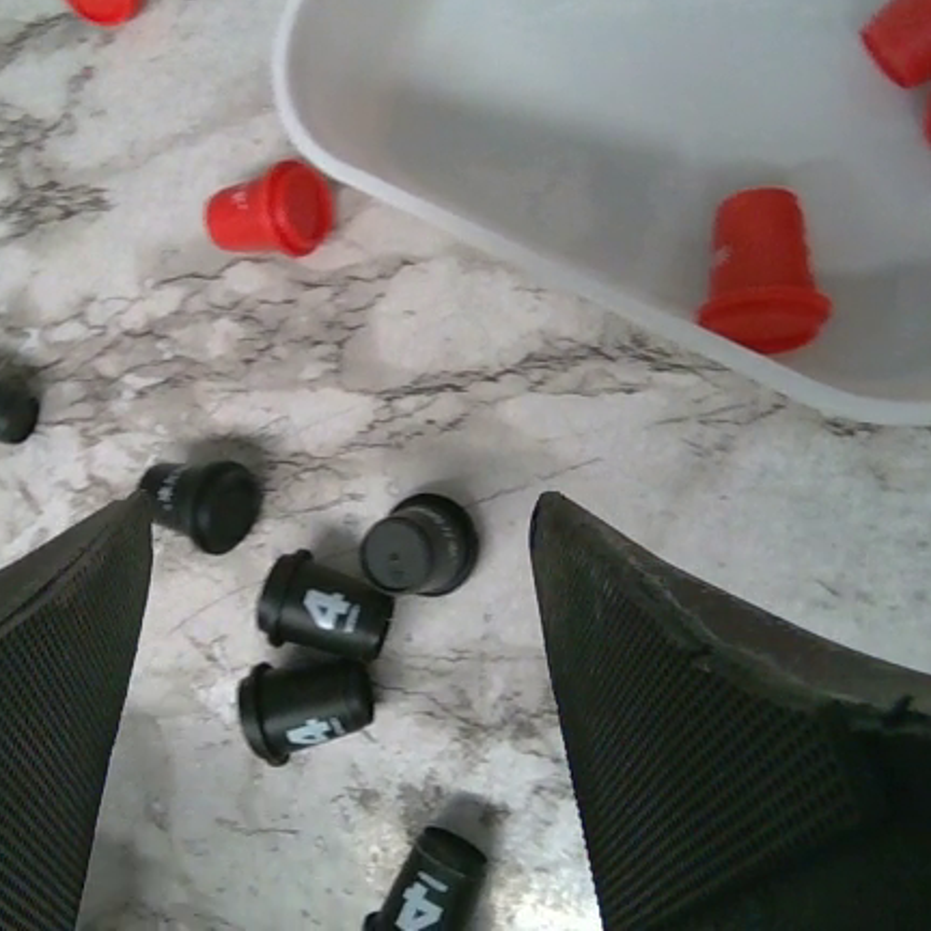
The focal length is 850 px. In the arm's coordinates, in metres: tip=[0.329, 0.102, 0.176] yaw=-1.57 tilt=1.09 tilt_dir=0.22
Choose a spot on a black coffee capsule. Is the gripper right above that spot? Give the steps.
Black coffee capsule: pixel (294, 710)
Where the gripper would land: (524, 542)
Error right in the picture ≈ -0.077 m
Error up in the picture ≈ -0.057 m
Picture right, in the arm's axes = (cos(yaw), sin(yaw)) = (cos(-1.57), sin(-1.57)) = (0.001, -1.000)
Picture up, in the arm's axes = (-sin(yaw), cos(yaw)) = (1.000, 0.001)
Move = error right × picture right + error up × picture up = -0.077 × (0.001, -1.000) + (-0.057) × (1.000, 0.001) = (-0.057, 0.077) m
New position = tip + move = (0.329, 0.102) + (-0.057, 0.077) = (0.272, 0.179) m
Distance to move = √((-0.057)² + 0.077²) = 0.096 m
Lined up (within 0.02 m)? 0.096 ≥ 0.02, so no
